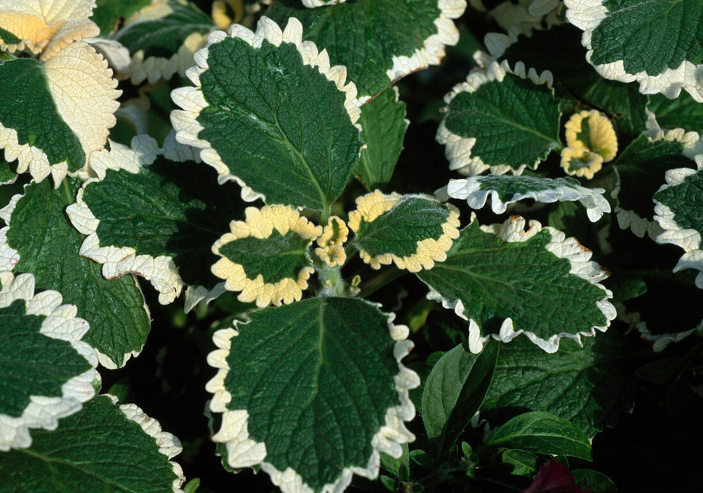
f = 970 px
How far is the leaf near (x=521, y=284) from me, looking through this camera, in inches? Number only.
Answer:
10.8
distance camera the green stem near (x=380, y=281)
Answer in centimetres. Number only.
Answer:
29.2
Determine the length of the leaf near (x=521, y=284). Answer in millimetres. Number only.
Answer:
55
